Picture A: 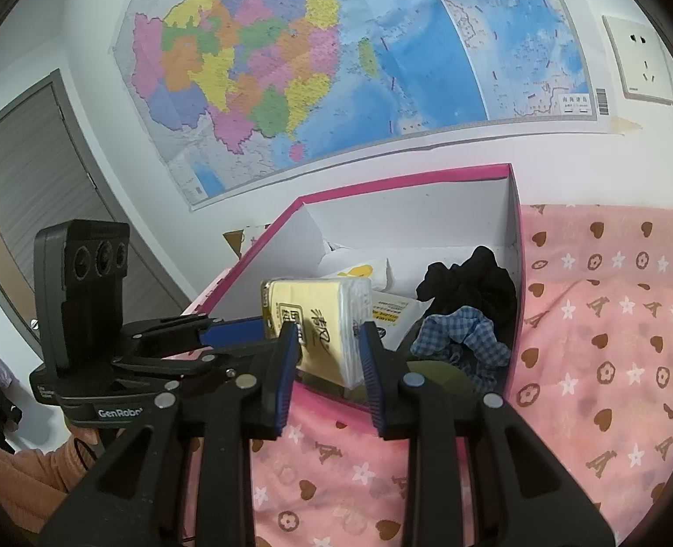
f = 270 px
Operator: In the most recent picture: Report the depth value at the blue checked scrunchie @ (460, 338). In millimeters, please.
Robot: ~160 mm.
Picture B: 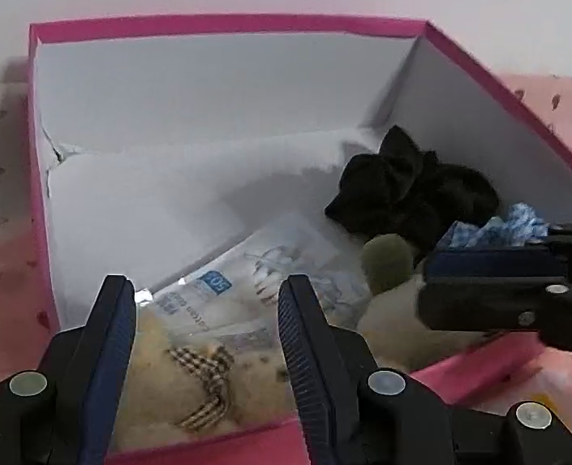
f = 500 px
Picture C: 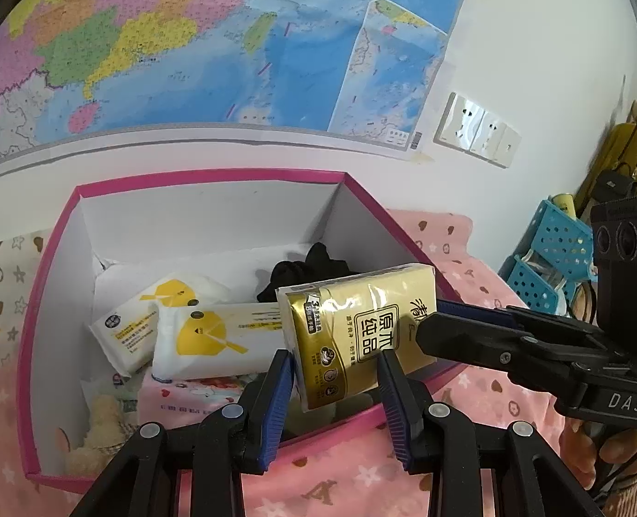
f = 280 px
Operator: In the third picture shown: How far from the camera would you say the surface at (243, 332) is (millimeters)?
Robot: ~180 mm.
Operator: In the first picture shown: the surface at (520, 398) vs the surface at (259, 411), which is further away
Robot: The surface at (520, 398).
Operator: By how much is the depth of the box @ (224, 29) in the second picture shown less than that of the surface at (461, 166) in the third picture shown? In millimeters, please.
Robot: 132 mm.
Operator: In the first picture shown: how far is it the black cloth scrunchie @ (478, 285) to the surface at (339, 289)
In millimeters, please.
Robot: ~143 mm.
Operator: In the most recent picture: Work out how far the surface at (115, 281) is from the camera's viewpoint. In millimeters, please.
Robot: ~223 mm.
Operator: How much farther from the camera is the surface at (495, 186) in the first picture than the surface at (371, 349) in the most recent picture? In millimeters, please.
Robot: 102 mm.
